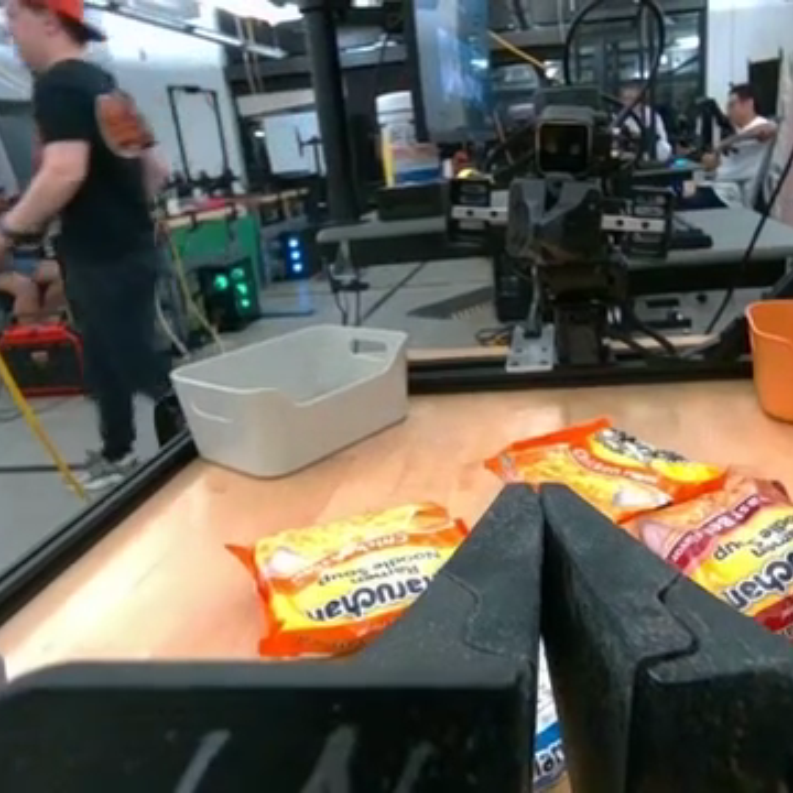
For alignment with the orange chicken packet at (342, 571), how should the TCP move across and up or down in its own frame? left: 84 millimetres / down: 163 millimetres
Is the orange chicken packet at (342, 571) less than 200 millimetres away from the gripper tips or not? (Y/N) N
